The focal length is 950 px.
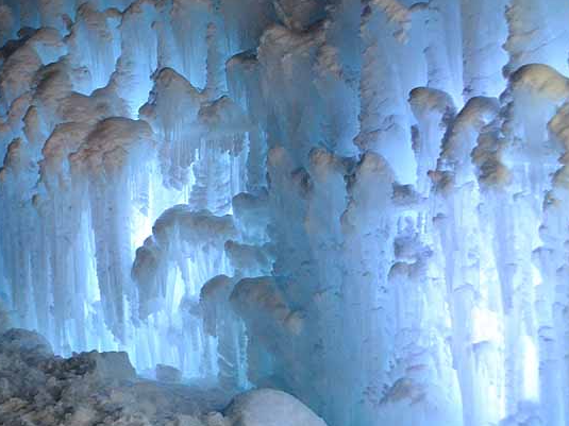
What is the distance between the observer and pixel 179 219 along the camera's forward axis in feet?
23.5

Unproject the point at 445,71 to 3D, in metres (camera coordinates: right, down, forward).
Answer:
(1.01, -0.90, 6.04)

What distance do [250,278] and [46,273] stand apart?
1995 millimetres

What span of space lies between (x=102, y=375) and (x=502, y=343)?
2650mm

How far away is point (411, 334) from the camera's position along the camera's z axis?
602cm

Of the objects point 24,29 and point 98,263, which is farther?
point 24,29

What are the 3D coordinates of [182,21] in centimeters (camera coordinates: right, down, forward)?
(-81, -152, 741)

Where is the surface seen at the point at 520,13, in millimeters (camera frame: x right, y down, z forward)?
(1329, -1131, 5407)

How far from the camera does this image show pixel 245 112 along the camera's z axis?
7.18 meters

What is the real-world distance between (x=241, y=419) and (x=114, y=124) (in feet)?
8.66

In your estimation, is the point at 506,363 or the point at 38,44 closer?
the point at 506,363

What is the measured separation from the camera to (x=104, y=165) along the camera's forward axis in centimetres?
715

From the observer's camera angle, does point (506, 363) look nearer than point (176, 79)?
Yes

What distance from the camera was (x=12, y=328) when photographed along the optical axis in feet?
24.8

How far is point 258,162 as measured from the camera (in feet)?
23.6

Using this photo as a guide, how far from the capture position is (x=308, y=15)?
699 cm

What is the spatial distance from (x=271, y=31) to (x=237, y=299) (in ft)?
6.33

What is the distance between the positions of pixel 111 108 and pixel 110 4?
1225 mm

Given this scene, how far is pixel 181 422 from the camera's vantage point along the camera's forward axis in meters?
5.69

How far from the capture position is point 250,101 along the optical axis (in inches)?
279

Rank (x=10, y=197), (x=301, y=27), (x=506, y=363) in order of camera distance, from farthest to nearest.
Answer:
(x=10, y=197) > (x=301, y=27) > (x=506, y=363)

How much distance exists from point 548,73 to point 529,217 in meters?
0.79

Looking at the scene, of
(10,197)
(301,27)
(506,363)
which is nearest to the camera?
(506,363)
